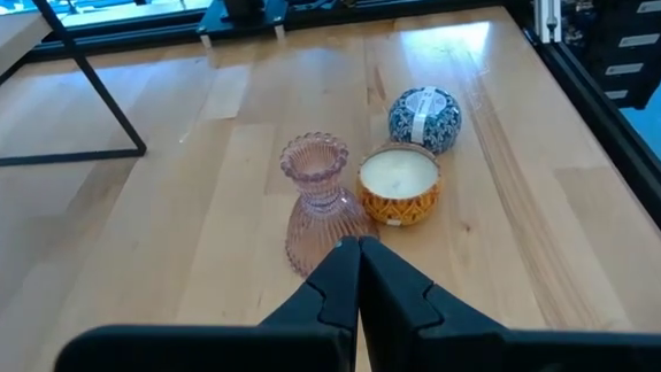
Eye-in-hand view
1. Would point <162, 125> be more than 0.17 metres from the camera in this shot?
yes
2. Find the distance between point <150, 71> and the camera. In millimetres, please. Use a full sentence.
The distance from the camera to point <150, 71> is 494 millimetres.
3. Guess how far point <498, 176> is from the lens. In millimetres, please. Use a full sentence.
Point <498, 176> has a depth from the camera of 301 millimetres.
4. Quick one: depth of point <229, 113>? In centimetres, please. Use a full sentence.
In camera coordinates, point <229, 113> has a depth of 40.7 centimetres.
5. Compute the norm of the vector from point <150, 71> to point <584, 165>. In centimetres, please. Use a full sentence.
The straight-line distance between point <150, 71> and point <584, 165> is 50.5 centimetres.
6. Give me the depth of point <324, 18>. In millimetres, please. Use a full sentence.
Relative to the camera, point <324, 18> sits at a depth of 508 millimetres.
